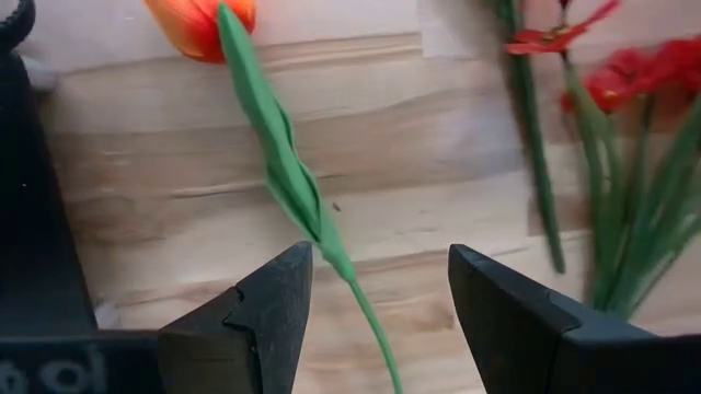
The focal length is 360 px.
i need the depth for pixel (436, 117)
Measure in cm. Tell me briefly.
Roughly 15.7 cm from the viewpoint.
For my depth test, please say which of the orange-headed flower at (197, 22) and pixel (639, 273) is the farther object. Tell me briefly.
Pixel (639, 273).
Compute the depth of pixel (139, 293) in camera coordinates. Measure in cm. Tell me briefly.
Maybe 15.7 cm.
